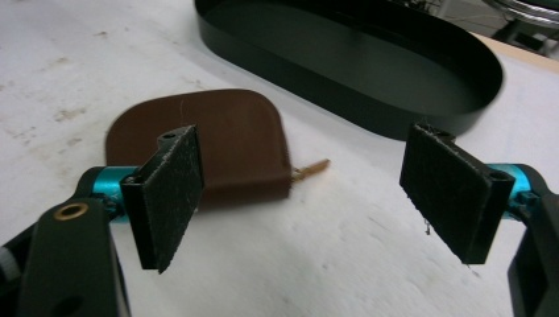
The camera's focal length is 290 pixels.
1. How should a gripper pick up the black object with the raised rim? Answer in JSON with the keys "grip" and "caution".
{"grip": "Pinch the raised rim with one jaw inside and one outside", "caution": "Lift slowly and keep it level so that it doesn't tip"}
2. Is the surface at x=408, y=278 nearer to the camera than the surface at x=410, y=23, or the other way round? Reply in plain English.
The surface at x=408, y=278, by the look of it.
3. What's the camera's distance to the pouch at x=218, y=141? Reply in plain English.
Estimated at 0.171 metres.
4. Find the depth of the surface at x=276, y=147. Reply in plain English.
0.172 metres, roughly.
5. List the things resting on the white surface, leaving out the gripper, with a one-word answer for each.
Pouch, tray
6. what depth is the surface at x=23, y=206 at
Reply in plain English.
About 0.170 metres from the camera.
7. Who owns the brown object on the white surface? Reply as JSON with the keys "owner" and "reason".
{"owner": null, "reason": "The photo can't show who it belongs to."}
